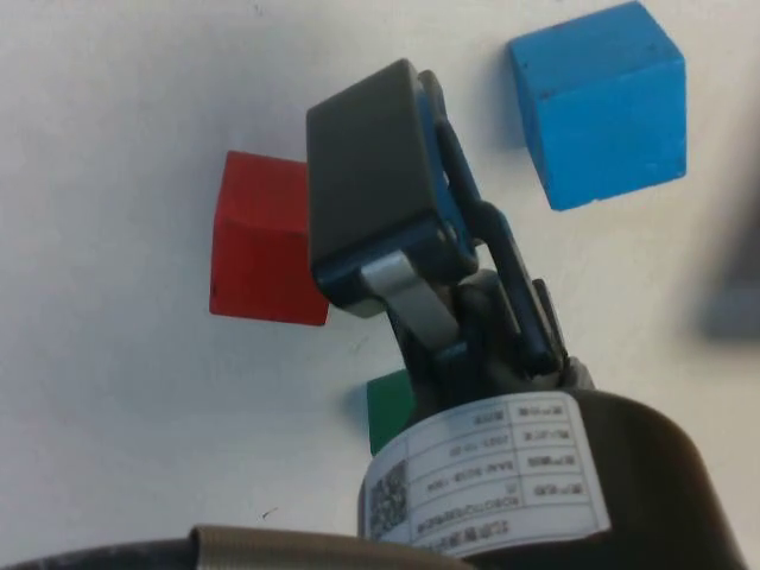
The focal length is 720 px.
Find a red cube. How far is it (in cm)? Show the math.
Pixel: (264, 252)
Edges: (266, 320), (277, 158)
Size in pixels = sqrt((277 - 266)**2 + (320 - 158)**2) = 162 px
True size ~ 6.9 cm
Depth = focal length * true size / size in pixels = 720 * 6.9 / 162 = 30.7 cm
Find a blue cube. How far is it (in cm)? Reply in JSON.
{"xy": [600, 103], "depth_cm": 24.5}
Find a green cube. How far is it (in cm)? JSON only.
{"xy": [388, 407], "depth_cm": 39.1}
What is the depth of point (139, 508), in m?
0.483
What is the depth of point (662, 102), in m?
0.246
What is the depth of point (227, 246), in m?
0.277
